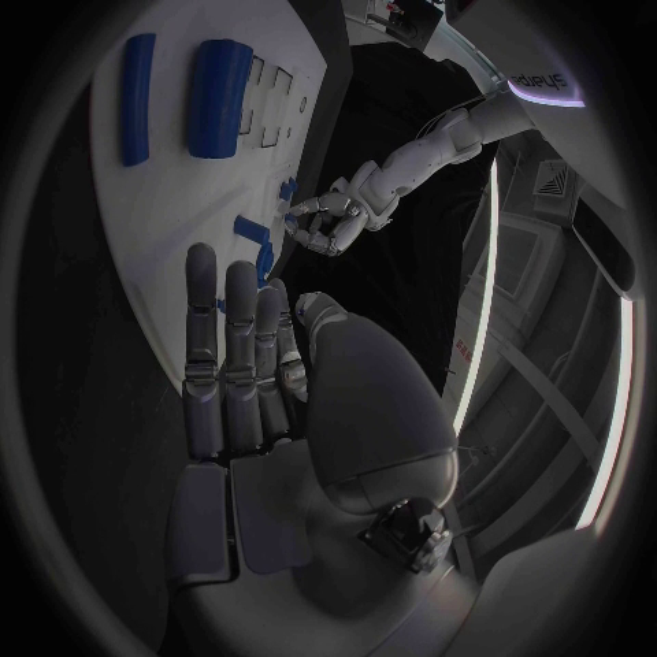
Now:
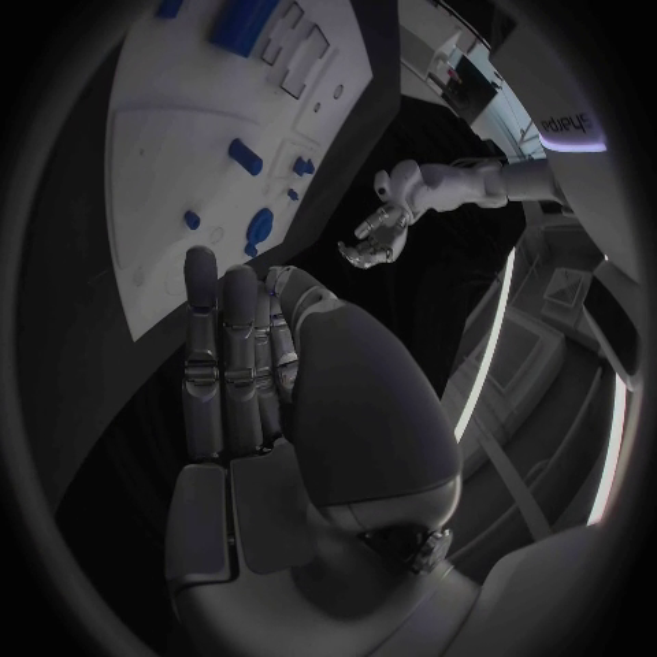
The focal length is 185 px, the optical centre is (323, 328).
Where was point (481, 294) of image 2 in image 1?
[472, 214]
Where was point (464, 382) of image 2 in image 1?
[474, 300]
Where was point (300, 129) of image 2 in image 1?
[278, 161]
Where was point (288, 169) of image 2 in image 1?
[275, 200]
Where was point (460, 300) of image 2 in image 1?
[452, 227]
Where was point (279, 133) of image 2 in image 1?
[264, 178]
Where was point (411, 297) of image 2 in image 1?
[406, 245]
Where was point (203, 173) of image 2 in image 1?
[220, 264]
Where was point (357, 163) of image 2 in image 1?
[325, 143]
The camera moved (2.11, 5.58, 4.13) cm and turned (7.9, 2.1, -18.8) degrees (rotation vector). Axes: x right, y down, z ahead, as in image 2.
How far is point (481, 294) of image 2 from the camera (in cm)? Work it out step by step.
In image 1: (472, 214)
Lens distortion: too large to triangulate
Depth ≈ 116.4 cm
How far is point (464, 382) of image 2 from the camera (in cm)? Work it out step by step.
In image 1: (474, 300)
Lens distortion: too large to triangulate
Depth ≈ 233.3 cm
